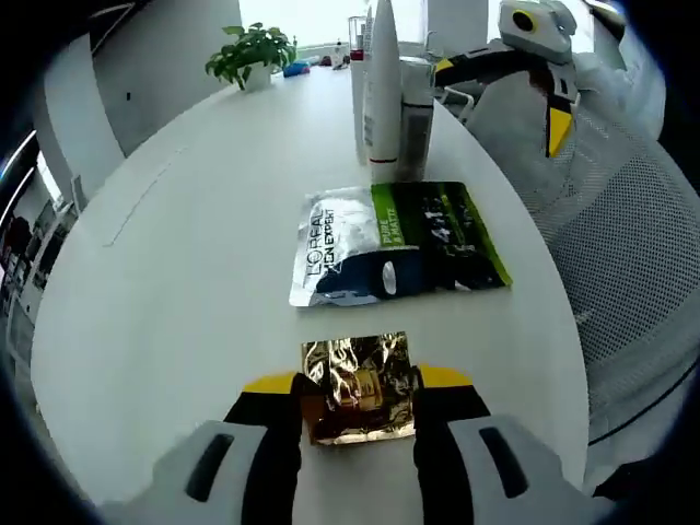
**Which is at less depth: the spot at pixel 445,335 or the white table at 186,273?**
The spot at pixel 445,335 sits closer.

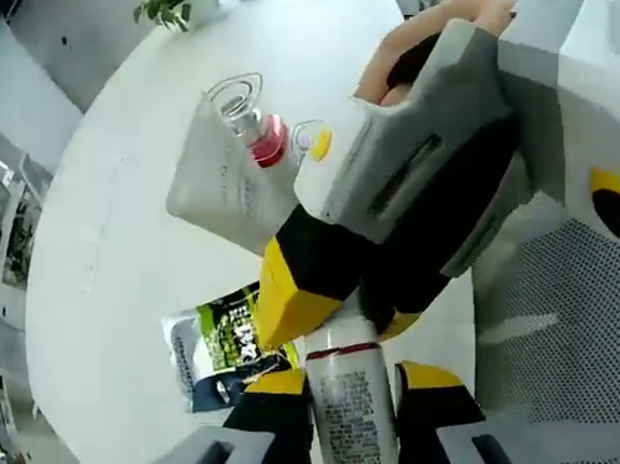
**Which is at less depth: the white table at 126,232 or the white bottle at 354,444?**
The white bottle sits closer.

